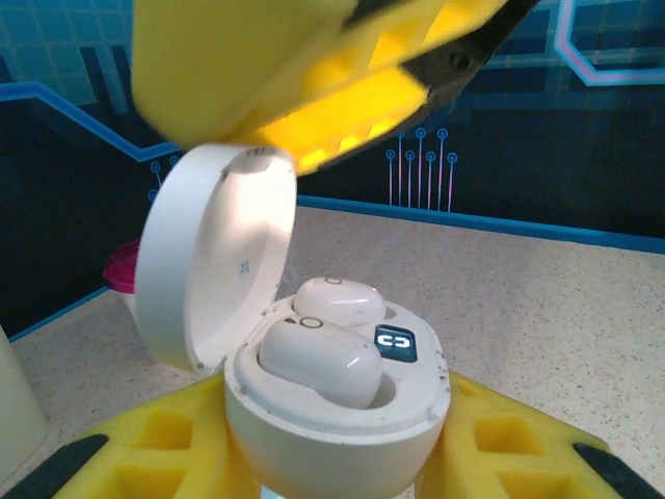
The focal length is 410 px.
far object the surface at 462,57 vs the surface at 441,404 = The surface at 462,57.
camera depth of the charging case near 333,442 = 0.05 m.
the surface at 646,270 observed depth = 0.48 m.
